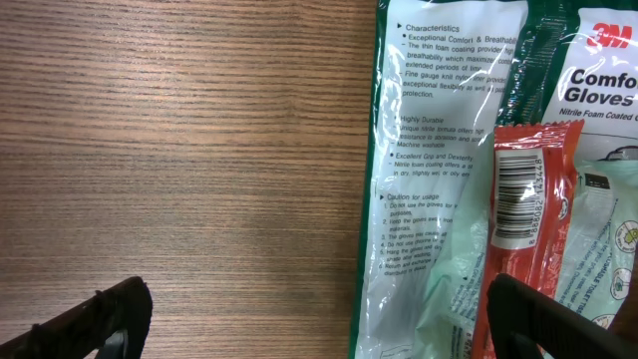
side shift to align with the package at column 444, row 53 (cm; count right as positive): 4.8
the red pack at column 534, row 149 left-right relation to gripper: right
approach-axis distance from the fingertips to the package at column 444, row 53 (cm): 6.2
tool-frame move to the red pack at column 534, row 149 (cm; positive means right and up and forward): [6.7, 3.7, 2.3]
